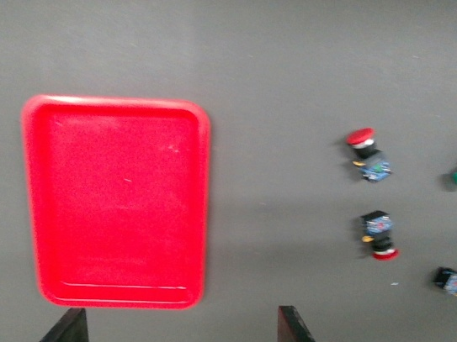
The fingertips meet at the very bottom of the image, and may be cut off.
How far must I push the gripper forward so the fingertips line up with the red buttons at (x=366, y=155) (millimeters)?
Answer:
332 millimeters
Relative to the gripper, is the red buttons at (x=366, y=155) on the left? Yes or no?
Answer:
No
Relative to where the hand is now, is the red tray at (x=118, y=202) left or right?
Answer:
Left
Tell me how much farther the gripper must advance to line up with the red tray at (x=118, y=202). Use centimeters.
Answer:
35.7 centimeters
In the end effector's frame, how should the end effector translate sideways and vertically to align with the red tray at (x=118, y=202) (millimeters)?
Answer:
127 millimeters left / 35 millimeters up
